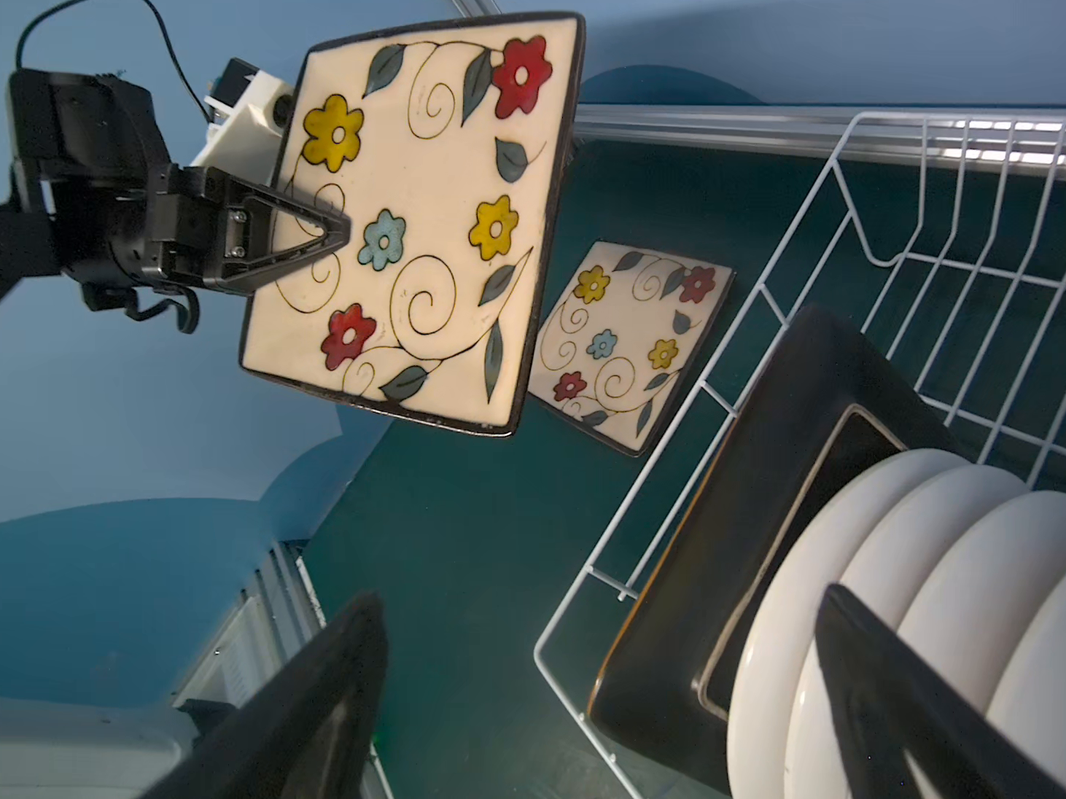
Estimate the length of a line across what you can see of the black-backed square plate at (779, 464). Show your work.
Real size ≈ 20.1 cm
Edge pixels: (632, 750), (890, 363)
Size in the image = sqrt((890 - 632)^2 + (750 - 363)^2) = 465 px
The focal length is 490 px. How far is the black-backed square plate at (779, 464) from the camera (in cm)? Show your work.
Depth = focal length * real size / size in the image = 490 * 20.1 / 465 = 21.2 cm
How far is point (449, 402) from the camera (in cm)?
26.4
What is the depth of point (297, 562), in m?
0.688
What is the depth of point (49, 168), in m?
0.282
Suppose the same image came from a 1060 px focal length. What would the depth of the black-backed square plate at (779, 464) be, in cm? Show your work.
Depth = focal length * real size / size in the image = 1060 * 20.1 / 465 = 45.8 cm
